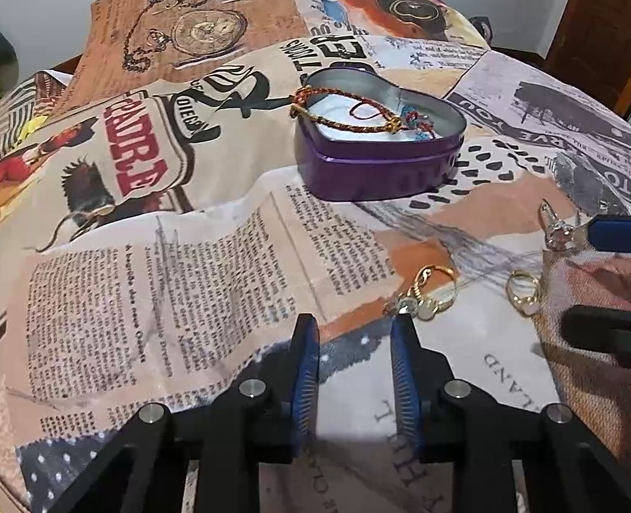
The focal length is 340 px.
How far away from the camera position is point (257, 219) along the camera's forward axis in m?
0.165

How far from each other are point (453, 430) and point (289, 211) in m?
0.120

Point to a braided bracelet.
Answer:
(348,114)

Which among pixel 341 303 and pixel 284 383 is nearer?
pixel 284 383

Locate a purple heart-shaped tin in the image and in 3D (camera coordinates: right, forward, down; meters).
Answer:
[382,154], at (0.031, 0.149, -0.047)

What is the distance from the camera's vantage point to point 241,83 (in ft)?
0.785

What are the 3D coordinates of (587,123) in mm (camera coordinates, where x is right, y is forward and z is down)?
(265, 233, -130)

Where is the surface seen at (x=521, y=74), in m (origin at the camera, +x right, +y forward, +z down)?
(0.230, 0.291, -0.208)

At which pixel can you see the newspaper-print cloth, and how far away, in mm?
(163, 271), 156 mm

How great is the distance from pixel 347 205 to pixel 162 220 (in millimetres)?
100

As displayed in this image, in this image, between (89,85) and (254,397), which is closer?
(254,397)

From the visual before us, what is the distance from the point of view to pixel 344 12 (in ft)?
1.706

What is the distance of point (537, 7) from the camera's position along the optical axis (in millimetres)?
1270

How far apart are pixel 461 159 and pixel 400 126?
0.191ft

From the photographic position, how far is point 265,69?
24.8 centimetres

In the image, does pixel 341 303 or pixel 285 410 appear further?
pixel 341 303

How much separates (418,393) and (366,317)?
52 mm

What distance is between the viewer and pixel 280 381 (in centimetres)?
8.5

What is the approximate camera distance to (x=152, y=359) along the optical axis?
0.433 feet

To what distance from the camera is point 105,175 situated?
0.638 feet
